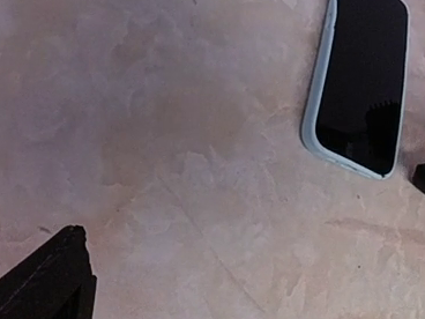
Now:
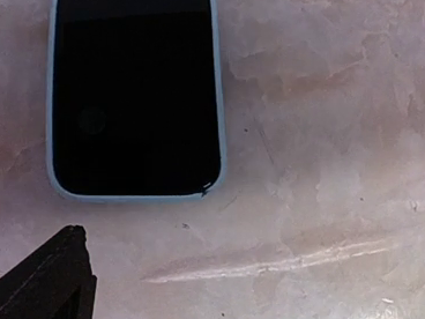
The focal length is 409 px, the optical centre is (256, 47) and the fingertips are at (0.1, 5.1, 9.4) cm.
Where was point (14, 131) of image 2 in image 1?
[282, 91]
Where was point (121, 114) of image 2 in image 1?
[356, 112]
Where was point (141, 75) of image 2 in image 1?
[369, 95]
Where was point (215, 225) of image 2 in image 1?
[371, 203]
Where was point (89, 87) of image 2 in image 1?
[342, 87]
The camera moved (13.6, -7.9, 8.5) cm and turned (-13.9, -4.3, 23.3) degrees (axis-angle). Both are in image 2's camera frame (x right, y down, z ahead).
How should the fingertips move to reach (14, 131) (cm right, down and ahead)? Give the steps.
Match in image 1: (282, 91)
Lens distortion: too large to triangulate
Depth ≈ 15.4 cm
Right of the camera ≈ -10.5 cm
Down from the camera ≈ 3.6 cm
From the fingertips = (right, down, depth) - fingertips = (-10.5, 3.6, 15.4) - (0.1, 5.1, 9.4) = (-10.6, -1.5, 6.0) cm
Between the fingers? no
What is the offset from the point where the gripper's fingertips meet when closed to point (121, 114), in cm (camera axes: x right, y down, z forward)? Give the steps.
Match in image 1: (356, 112)
Lens distortion: small
With the camera's turn undone = (356, 112) rotated by (13.9, 4.3, -23.3) degrees = (387, -37)
Disparity in x = 387 - 121 = 266 px
Pixels from centre = 387 - 256 = 131 px
Depth = (focal length × move right - pixels from centre × move ahead) / disparity = (409 × 13.6 - 131 × 8.5) / 266 = (5562.4 - 1113.5) / 266 = 4448.9 / 266 = 16.7 cm
Right of the camera ≈ -5.7 cm
Down from the camera ≈ 2.8 cm
From the fingertips = (right, down, depth) - fingertips = (-5.7, 2.8, 16.7) - (0.1, 5.1, 9.4) = (-5.8, -2.3, 7.3) cm
Between the fingers? no
